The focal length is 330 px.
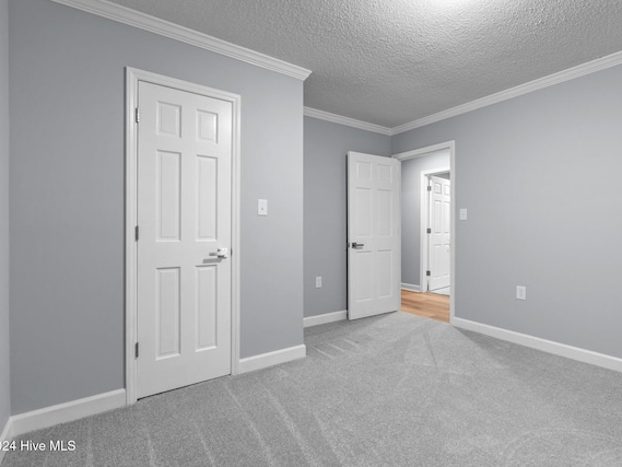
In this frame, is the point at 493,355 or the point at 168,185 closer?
the point at 168,185

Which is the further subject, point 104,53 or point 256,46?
point 256,46

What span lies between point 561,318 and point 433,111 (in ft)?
8.22

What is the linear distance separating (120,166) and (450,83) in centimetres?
283

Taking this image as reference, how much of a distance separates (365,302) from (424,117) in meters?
2.40

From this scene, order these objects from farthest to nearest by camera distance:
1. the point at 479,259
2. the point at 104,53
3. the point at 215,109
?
the point at 479,259, the point at 215,109, the point at 104,53

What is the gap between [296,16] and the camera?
2.09m

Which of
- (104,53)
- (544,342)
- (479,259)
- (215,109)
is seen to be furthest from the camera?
(479,259)

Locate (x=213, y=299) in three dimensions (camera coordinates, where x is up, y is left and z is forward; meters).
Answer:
(-0.48, 0.70, 2.40)

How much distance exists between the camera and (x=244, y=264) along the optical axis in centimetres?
253

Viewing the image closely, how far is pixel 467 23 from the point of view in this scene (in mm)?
2087

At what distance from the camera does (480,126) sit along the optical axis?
3.38 meters

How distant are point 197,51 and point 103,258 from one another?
60.7 inches

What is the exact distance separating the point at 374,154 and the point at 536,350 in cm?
286

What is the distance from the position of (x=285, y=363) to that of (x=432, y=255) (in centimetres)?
388

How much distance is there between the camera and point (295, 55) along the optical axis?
255 centimetres

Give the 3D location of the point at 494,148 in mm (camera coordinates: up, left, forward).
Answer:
(874, -1885, 3245)

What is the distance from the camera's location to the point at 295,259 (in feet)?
9.15

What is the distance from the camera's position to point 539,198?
2.90m

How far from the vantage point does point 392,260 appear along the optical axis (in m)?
4.29

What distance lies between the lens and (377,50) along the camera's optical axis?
2.46 meters

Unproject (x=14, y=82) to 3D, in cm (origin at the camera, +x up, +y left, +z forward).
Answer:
(80, 157, 180)
